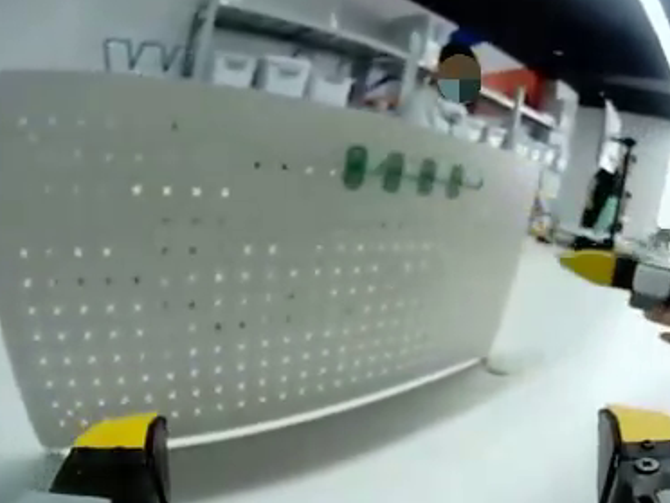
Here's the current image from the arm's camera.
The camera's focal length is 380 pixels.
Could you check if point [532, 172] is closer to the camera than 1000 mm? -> yes
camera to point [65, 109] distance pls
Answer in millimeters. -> The depth is 221 mm.
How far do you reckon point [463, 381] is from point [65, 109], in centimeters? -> Estimated: 63.3 cm.
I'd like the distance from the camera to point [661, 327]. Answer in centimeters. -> I'd estimate 85.6 cm.
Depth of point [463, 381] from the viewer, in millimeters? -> 580 mm.
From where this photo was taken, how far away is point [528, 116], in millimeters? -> Estimated at 3580 mm.
